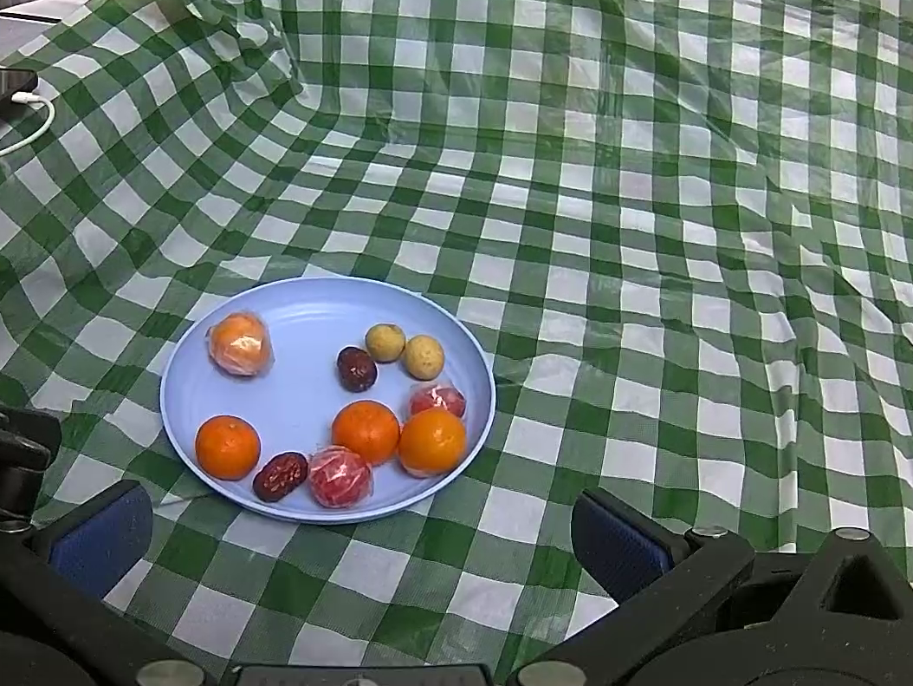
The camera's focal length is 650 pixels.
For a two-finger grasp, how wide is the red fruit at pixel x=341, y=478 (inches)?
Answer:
1.3 in
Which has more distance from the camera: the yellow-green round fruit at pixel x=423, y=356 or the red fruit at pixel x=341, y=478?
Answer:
The yellow-green round fruit
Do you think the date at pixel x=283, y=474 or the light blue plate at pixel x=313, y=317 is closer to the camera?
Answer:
The date
